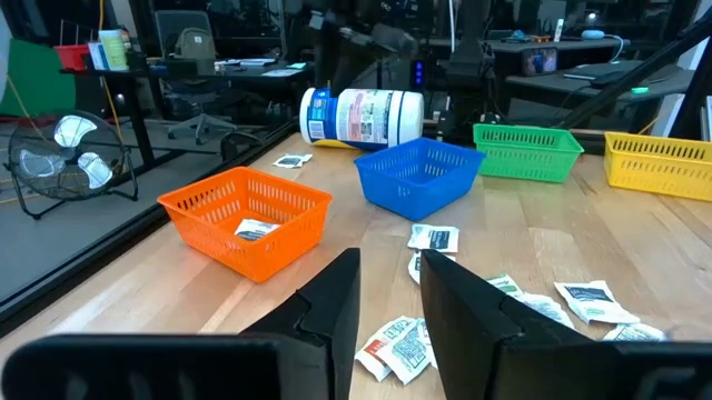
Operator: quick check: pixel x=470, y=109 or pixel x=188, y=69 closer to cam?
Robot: Pixel x=470, y=109.
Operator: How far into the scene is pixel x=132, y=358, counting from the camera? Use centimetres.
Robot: Approximately 3.4 centimeters.
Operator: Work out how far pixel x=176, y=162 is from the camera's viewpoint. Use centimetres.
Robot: Approximately 250.1 centimeters.
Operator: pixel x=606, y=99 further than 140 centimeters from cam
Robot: No.
